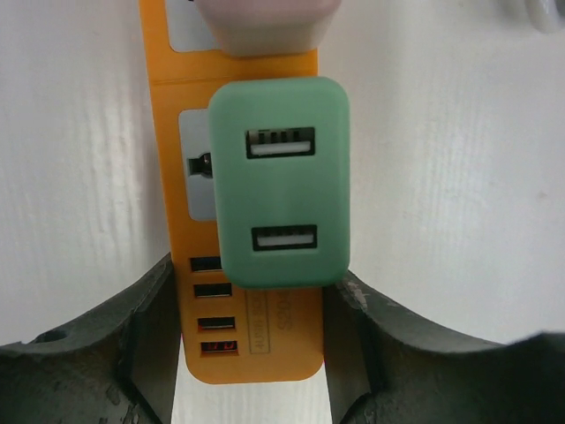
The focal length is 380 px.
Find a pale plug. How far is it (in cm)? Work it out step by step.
Pixel: (266, 22)
Endpoints: (208, 28), (326, 28)
Apparent size = 326 − 208 = 118 px
Actual size ≈ 2.6 cm
Distance from the camera = focal length × actual size ÷ apparent size = 380 × 2.6 ÷ 118 = 8.4 cm
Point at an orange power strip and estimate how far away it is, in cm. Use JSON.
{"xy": [257, 344], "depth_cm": 12.4}
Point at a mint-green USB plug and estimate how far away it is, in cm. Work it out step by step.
Pixel: (283, 181)
Endpoints: (277, 78), (286, 287)
Apparent size = √((286 − 277)² + (287 − 78)²) = 209 px
Actual size ≈ 4.9 cm
Distance from the camera = focal length × actual size ÷ apparent size = 380 × 4.9 ÷ 209 = 8.9 cm
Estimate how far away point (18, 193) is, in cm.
14.1
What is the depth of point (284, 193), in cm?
8.8
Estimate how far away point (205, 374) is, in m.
0.127
